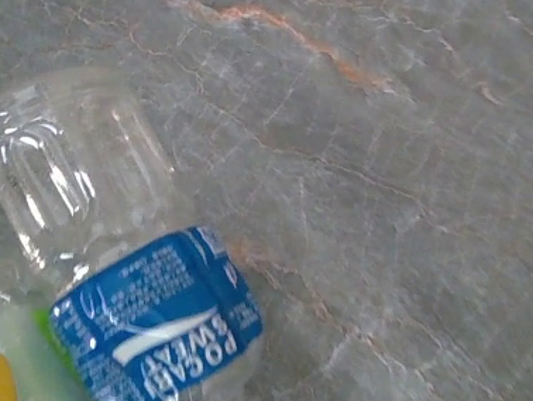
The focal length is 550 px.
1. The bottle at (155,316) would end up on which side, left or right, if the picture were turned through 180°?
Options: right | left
right
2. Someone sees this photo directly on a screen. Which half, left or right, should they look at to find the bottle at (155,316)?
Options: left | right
left
